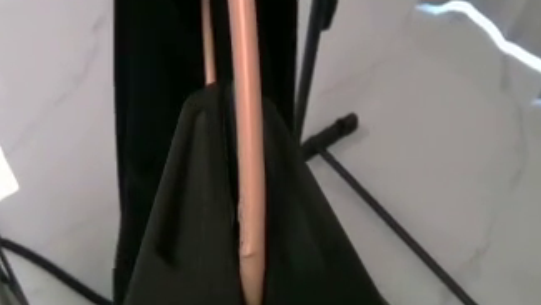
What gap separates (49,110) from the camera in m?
1.355

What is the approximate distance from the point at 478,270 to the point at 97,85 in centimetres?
101.4

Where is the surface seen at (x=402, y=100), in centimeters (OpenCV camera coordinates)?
(32.9, -13.6, 145.6)

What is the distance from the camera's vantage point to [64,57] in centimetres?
145.1

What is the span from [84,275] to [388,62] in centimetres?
96.3

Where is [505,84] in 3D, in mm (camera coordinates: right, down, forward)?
(598, -181, 1501)

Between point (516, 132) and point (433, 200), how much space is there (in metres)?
0.301

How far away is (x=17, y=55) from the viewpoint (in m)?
1.439

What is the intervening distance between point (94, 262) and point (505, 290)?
2.851ft

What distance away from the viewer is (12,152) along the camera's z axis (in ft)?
4.192

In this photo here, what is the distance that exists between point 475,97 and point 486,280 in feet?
1.587

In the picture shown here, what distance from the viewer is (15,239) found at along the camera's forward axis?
3.833ft

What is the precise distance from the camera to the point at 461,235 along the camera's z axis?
127.5 centimetres

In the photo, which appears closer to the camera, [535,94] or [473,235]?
[473,235]

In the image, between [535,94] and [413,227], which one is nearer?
[413,227]

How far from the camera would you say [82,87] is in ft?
4.608

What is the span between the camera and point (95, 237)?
1195 mm

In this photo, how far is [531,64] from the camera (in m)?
1.538

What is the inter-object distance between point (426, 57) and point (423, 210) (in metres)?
0.461

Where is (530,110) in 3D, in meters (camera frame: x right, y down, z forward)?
(0.638, -0.108, 1.461)
